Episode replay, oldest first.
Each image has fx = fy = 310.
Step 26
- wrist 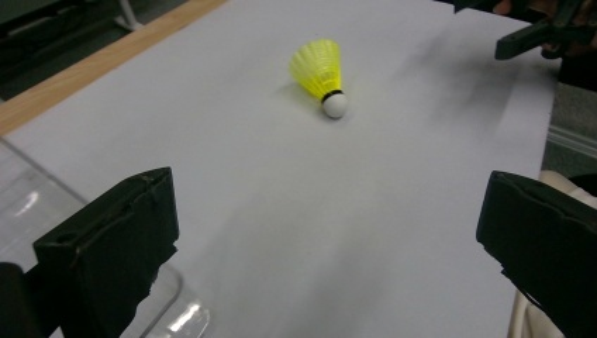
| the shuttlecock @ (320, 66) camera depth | 33.2 cm |
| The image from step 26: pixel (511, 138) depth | 32.3 cm |
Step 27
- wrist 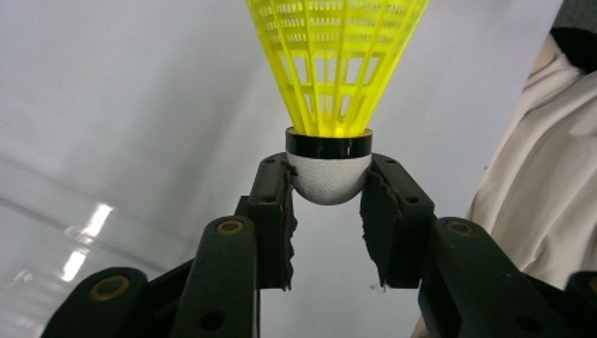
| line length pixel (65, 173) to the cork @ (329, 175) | 23.4 cm |
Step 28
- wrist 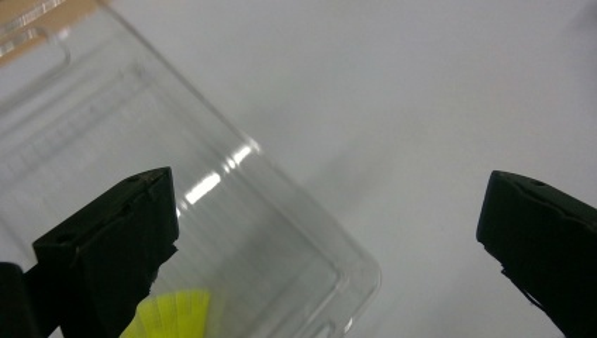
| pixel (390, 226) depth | 23.1 cm |
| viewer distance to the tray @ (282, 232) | 22.3 cm |
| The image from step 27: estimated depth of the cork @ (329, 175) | 8.1 cm |
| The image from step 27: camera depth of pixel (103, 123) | 23.0 cm |
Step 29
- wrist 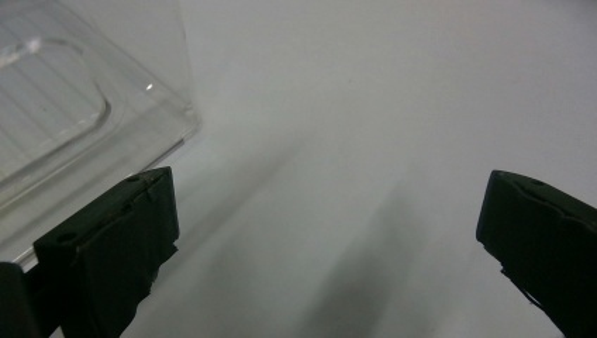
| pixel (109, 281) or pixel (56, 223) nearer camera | pixel (109, 281) |
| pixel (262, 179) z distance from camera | 13.6 cm |
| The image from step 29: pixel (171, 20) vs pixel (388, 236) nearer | pixel (388, 236) |
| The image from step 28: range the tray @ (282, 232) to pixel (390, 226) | 8.2 cm |
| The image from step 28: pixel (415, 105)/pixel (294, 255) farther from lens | pixel (415, 105) |
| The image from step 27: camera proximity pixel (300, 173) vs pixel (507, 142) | pixel (300, 173) |
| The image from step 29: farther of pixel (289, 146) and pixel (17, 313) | pixel (289, 146) |
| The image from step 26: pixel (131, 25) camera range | 164.9 cm |
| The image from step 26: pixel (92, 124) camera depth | 33.8 cm |
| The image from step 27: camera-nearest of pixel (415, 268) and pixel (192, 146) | pixel (415, 268) |
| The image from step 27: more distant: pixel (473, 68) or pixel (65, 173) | pixel (473, 68) |
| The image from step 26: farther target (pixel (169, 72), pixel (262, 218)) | pixel (169, 72) |
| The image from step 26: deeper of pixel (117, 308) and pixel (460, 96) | pixel (460, 96) |
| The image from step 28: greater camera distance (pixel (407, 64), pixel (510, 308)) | pixel (407, 64) |
